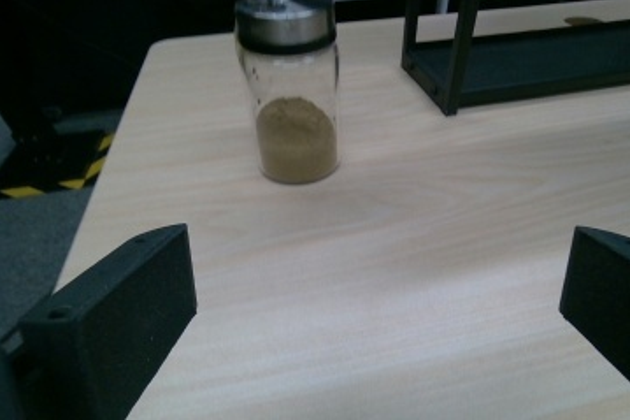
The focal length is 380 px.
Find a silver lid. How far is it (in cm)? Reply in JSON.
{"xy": [285, 23], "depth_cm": 23.2}
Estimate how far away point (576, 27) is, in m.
0.480
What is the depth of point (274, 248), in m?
0.240
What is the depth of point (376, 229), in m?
0.248
